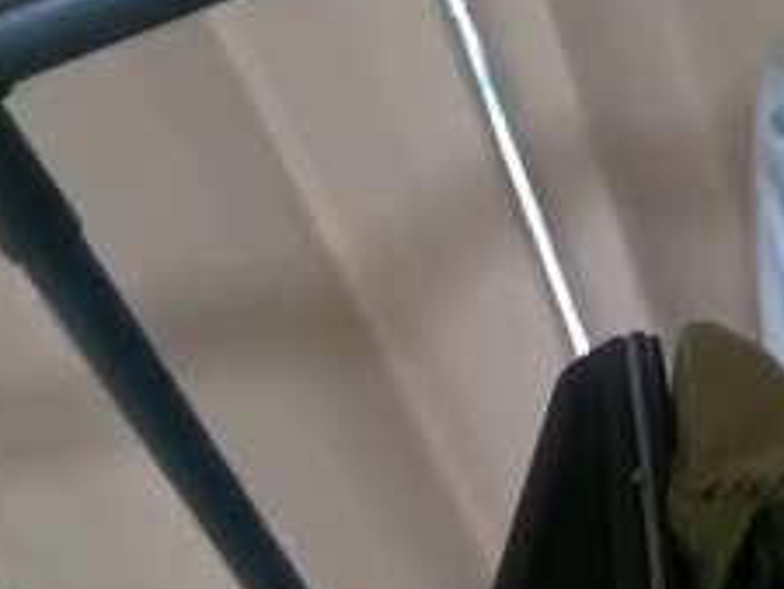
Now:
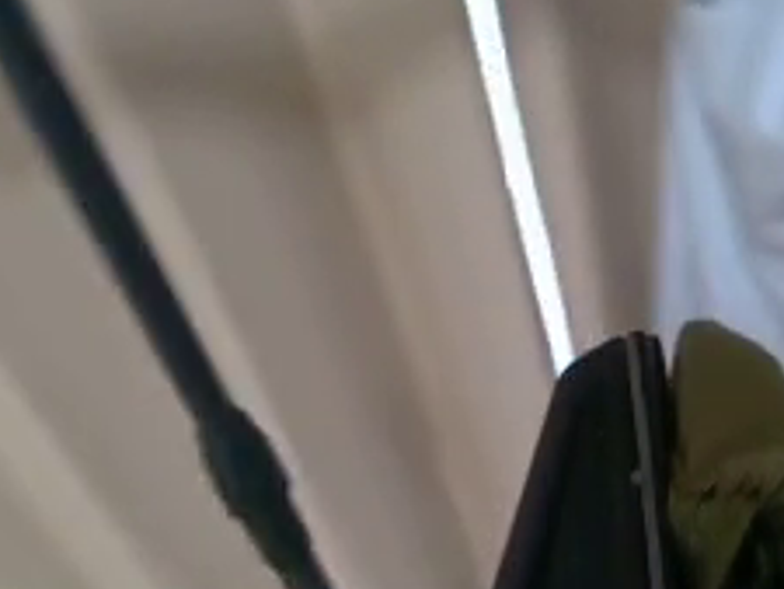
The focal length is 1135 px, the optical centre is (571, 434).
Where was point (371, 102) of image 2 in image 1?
[420, 315]
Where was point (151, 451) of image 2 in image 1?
out of view
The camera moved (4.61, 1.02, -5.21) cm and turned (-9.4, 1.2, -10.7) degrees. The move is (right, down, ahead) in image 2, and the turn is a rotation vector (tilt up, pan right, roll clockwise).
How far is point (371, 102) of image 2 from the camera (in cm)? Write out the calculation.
In image 1: (420, 315)
Lens distortion: small
With the camera's turn undone = (420, 315) rotated by (9.4, -1.2, 10.7) degrees = (434, 92)
Shift in x = 434 - 371 = 63 px
Pixels from centre = 434 - 571 = -137 px
Depth = (focal length · move right - pixels from centre · move ahead) / shift = (1135 · 4.61 - (-137) · (-5.21)) / 63 = (5232.35 - 713.77) / 63 = 4518.58 / 63 = 71.7 cm
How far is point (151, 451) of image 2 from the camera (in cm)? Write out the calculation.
In image 1: out of view, so can't triangulate
Depth ≈ 92.3 cm
